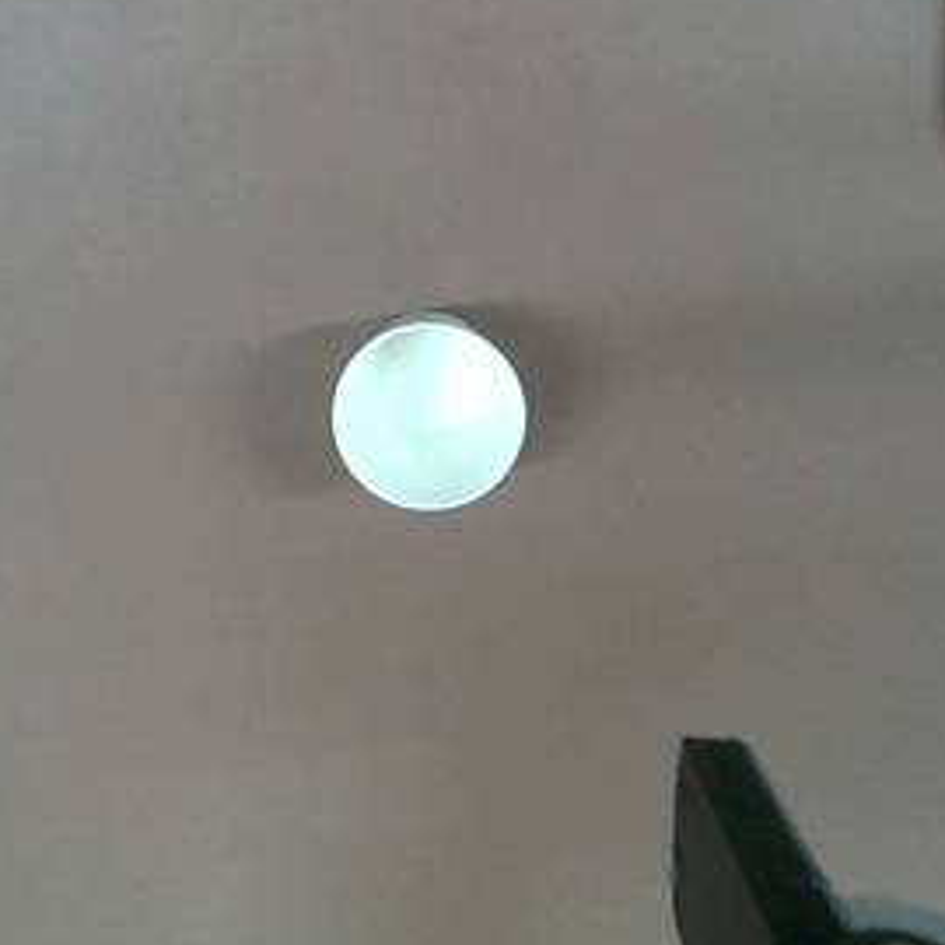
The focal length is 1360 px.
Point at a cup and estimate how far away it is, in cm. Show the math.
Pixel: (432, 407)
Edges: (361, 349), (495, 482)
Span in pixels = √((495 − 361)² + (482 − 349)²) = 189 px
Actual span ≈ 7.5 cm
Depth = focal length × actual span / span in pixels = 1360 × 7.5 / 189 = 54.0 cm
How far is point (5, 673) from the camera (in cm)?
65.3
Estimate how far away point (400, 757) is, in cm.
65.8
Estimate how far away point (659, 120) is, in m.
0.606
